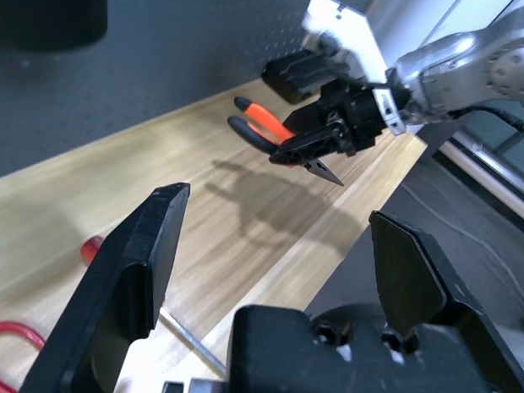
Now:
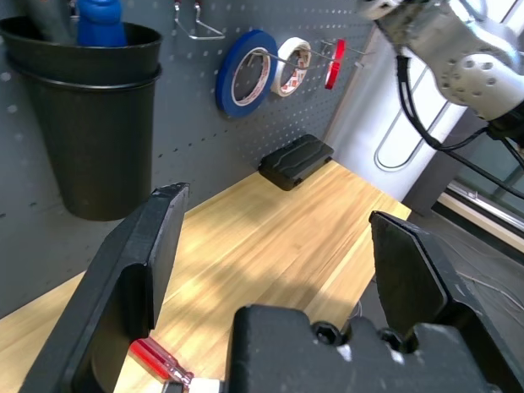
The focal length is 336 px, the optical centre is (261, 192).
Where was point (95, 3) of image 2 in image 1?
out of view
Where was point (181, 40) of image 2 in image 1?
out of view
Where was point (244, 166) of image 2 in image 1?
[246, 68]
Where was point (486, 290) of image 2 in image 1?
[471, 242]
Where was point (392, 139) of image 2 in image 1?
hidden
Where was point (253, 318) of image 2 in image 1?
on the gripper
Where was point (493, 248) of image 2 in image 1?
[485, 203]
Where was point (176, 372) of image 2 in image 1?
hidden
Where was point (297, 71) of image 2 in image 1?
out of view
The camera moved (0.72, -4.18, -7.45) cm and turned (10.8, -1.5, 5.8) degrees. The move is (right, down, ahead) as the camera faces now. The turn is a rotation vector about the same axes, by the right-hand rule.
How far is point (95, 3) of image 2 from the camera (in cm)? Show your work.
Match in image 1: out of view, so can't triangulate
Estimated depth ≈ 14.6 cm
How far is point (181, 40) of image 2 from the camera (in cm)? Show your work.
Match in image 1: out of view, so can't triangulate
Estimated depth ≈ 32.7 cm
